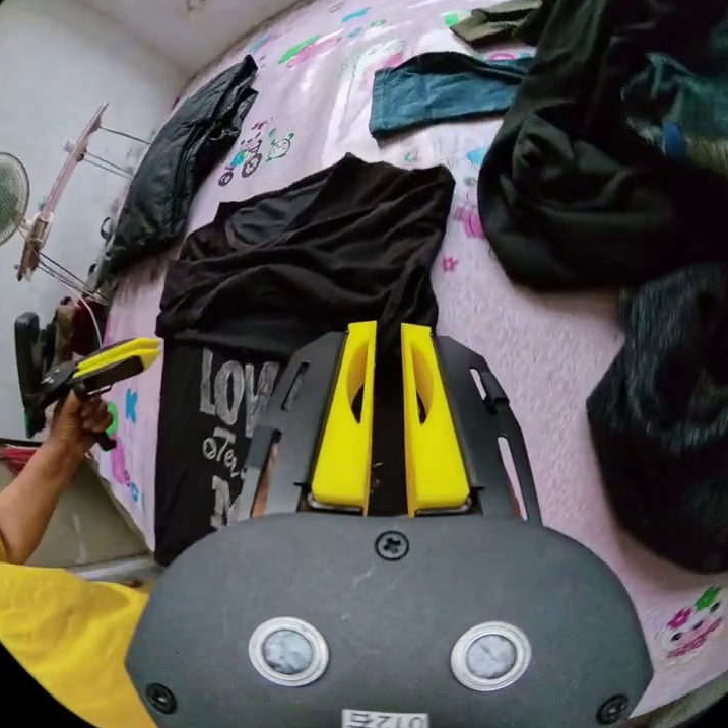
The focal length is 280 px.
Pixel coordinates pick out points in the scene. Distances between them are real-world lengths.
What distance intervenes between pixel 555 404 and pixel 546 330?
62mm

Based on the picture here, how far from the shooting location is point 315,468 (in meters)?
0.069

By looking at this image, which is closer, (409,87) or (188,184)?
(409,87)

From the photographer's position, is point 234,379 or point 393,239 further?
point 234,379

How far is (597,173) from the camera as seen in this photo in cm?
15.4

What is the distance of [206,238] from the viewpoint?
0.450 meters

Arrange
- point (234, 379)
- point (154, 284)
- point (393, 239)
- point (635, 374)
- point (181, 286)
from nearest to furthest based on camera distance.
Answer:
1. point (635, 374)
2. point (393, 239)
3. point (234, 379)
4. point (181, 286)
5. point (154, 284)

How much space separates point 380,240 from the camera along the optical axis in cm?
27.6

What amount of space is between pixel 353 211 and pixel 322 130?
0.228 meters

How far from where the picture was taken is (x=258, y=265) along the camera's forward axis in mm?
360

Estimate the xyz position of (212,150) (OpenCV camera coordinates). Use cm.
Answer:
(-37.1, -48.0, 49.5)

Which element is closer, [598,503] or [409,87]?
[598,503]

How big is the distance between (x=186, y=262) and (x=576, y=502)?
659 mm

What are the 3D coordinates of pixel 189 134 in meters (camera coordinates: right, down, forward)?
(-0.439, -0.525, 0.467)

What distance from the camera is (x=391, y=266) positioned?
26.4cm

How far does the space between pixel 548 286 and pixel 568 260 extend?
28mm

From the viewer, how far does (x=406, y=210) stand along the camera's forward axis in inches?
9.93

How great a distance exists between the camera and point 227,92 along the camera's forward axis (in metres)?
0.512

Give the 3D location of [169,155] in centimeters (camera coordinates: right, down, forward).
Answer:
(-48.8, -47.4, 47.6)

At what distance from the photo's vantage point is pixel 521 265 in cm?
20.6

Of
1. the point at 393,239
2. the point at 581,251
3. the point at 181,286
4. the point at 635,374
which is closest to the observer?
the point at 635,374

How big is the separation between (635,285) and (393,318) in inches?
8.06

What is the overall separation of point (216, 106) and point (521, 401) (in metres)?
0.926
